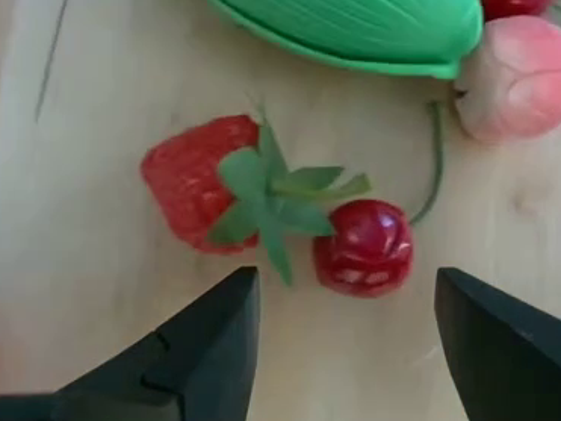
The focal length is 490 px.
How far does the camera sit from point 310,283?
0.129 metres

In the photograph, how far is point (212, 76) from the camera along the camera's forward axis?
131 millimetres

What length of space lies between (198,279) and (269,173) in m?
0.036

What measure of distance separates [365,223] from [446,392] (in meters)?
0.055

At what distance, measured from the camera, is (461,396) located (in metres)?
0.092

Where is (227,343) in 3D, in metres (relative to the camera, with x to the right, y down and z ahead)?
(-0.008, 0.020, 0.077)

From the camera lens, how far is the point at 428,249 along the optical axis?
0.432 feet

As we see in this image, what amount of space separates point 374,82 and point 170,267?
0.073 meters

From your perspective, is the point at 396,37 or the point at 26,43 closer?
the point at 396,37

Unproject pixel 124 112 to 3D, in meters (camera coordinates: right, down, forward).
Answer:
(-0.040, -0.025, 0.129)

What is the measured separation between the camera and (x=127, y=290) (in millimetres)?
127

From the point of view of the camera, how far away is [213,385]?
0.071m

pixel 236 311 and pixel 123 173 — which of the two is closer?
pixel 236 311

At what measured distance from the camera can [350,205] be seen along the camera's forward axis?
0.116 metres

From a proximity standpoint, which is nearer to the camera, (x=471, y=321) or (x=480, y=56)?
(x=471, y=321)

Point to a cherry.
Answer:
(363, 249)

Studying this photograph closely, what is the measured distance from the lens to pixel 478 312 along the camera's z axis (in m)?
0.083

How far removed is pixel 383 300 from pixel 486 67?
64 mm
